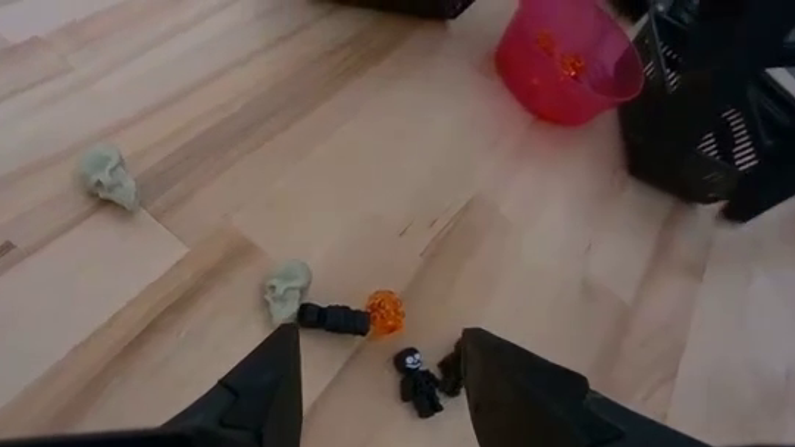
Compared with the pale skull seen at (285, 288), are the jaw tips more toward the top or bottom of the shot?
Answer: bottom
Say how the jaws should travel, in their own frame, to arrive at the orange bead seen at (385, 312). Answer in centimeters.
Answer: right: 0.2 centimeters; down: 4.9 centimeters; forward: 12.6 centimeters
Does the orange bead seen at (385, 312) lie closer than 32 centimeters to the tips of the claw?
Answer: yes
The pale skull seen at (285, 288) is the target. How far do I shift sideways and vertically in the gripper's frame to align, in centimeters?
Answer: left: 4.6 centimeters; down: 3.0 centimeters
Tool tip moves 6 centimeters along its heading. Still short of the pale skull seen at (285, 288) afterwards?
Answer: yes
